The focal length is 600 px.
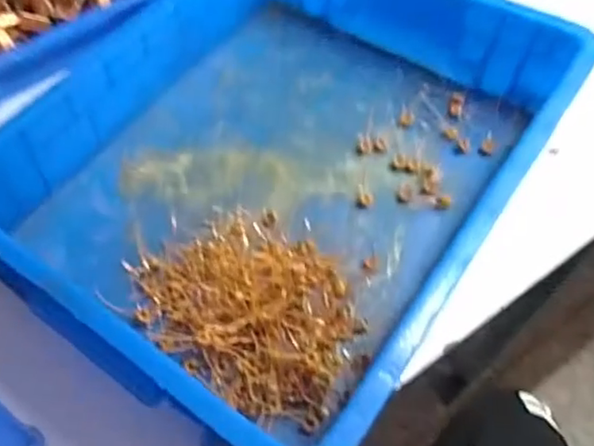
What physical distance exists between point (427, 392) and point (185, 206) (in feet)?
2.34

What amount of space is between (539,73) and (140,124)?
1.134ft

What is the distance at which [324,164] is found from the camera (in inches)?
20.67

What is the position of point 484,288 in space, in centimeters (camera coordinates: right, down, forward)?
(14.4, 5.2, 49.2)

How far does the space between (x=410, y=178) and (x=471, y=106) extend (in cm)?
9.6

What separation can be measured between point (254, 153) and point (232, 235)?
0.10 meters

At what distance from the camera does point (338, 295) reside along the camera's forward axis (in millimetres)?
432

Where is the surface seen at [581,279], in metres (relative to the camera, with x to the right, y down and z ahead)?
(0.567, 0.115, 1.292)

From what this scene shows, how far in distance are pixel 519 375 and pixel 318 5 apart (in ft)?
2.86

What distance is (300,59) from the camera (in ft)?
1.93

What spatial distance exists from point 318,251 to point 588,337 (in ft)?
3.12

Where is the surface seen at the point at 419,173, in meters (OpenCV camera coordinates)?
(0.100, -0.041, 0.517)

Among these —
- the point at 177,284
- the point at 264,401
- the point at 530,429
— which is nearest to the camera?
the point at 264,401

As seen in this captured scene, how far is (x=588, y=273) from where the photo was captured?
129.3 centimetres

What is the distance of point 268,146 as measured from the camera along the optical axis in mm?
535

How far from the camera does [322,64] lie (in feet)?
1.93

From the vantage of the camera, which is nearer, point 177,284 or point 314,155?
point 177,284

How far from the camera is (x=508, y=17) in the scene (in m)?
0.52

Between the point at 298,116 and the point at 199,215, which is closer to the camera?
the point at 199,215

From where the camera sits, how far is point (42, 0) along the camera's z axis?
0.55 m

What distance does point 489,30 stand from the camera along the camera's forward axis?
1.764 ft

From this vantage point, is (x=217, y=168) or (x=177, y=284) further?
(x=217, y=168)

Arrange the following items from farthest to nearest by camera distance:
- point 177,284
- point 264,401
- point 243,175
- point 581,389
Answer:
point 581,389, point 243,175, point 177,284, point 264,401
